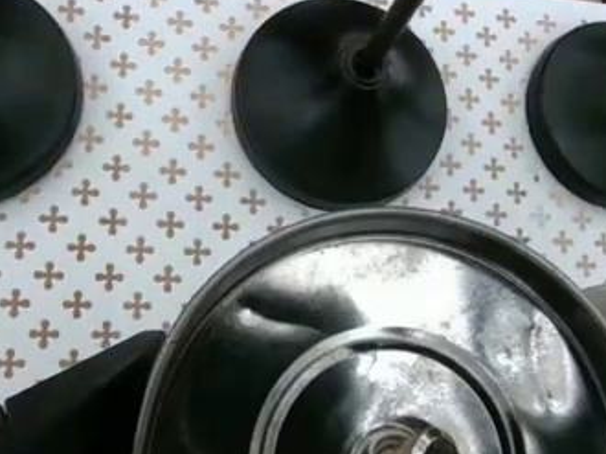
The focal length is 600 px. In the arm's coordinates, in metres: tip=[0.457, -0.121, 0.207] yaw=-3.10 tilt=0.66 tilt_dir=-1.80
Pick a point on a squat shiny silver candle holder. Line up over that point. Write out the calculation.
Squat shiny silver candle holder: at (395, 414)
Going straight down, the gripper lands at: (369, 352)
Offset right in the image ≈ -0.004 m
Offset up in the image ≈ -0.012 m
Image right, in the arm's axes = (cos(yaw), sin(yaw)) = (cos(-3.10), sin(-3.10)) = (-0.999, -0.042)
Image up, in the arm's axes = (-sin(yaw), cos(yaw)) = (0.042, -0.999)
Move = offset right × image right + offset up × image up = -0.004 × (-0.999, -0.042) + (-0.012) × (0.042, -0.999) = (0.003, 0.012) m
Target = tip + move = (0.457, -0.121) + (0.003, 0.012) = (0.460, -0.109) m
Length of the move = √(0.003² + 0.012²) = 0.012 m
Lined up to begin with (within 0.02 m)? 0.012 < 0.02, so yes
